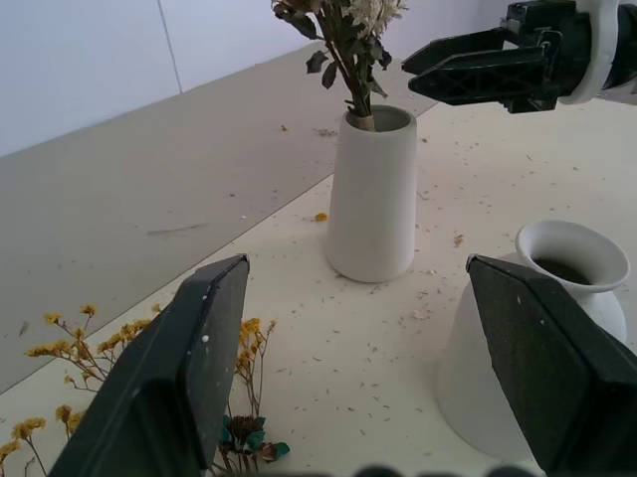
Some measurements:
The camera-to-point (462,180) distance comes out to 18.6 inches.
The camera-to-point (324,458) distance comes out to 9.7 inches.
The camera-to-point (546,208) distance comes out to 16.8 inches.
